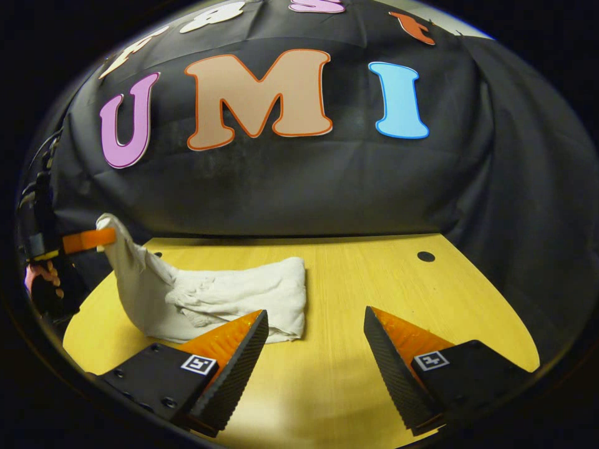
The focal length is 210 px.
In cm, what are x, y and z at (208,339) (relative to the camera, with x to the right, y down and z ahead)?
(-5.7, 7.7, 9.2)

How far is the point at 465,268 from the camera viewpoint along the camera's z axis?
40.3 cm

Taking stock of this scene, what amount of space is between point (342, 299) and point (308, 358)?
0.550ft

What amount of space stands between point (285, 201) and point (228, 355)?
489 mm

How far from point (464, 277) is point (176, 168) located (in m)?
0.854

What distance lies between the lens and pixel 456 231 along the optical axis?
22.61 inches

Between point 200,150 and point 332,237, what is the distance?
49.2cm

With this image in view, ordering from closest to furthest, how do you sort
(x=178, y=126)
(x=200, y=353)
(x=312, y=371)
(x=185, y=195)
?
(x=200, y=353) → (x=312, y=371) → (x=178, y=126) → (x=185, y=195)

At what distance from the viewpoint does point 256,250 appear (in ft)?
1.962

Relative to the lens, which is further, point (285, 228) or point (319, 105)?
point (285, 228)

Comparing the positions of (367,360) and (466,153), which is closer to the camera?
(367,360)

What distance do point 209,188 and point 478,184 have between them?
34.82 inches

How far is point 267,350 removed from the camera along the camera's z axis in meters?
0.277

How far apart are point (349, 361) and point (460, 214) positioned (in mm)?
655

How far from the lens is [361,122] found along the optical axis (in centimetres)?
44.2

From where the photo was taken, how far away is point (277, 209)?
1.832 feet

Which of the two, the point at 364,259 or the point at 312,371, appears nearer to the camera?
the point at 312,371

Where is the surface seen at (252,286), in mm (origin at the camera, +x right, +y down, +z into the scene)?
(-93, 135, 363)

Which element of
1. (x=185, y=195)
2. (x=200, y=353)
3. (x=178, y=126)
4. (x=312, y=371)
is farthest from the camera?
(x=185, y=195)

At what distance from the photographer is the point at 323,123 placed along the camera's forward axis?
44.6 centimetres

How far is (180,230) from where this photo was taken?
2.003ft

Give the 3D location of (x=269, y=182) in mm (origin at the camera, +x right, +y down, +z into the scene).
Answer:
(-80, -127, 519)

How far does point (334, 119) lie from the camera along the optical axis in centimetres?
44.1
